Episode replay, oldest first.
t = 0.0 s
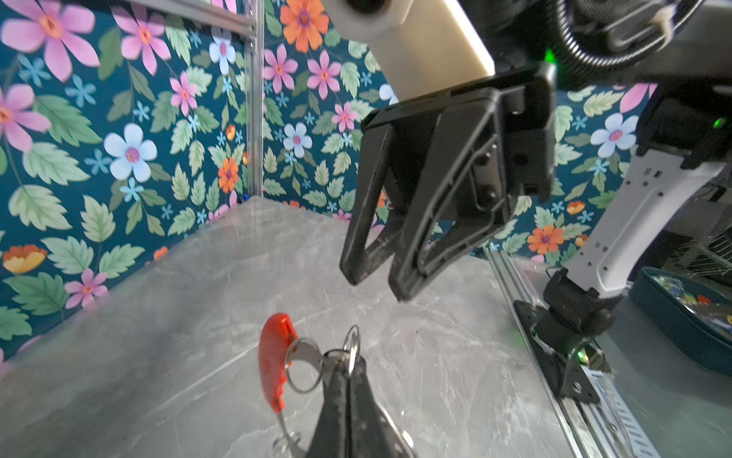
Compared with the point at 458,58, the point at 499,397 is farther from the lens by 27 cm.
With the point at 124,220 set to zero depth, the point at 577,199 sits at 22 cm.
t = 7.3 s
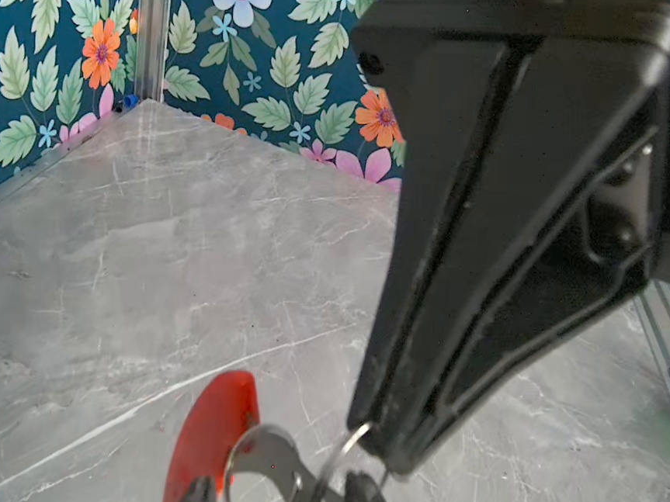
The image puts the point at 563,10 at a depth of 10 cm.
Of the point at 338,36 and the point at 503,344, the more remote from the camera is the point at 338,36.
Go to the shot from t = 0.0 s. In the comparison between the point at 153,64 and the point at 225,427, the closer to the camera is the point at 225,427.
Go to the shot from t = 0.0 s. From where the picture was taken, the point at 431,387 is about 38 cm away.
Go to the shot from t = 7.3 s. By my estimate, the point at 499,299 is 10 cm from the camera.
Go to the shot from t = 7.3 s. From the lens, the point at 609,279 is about 13 cm away.
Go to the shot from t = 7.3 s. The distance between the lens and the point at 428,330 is 10 cm.
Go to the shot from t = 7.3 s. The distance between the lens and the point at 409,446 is 11 cm.
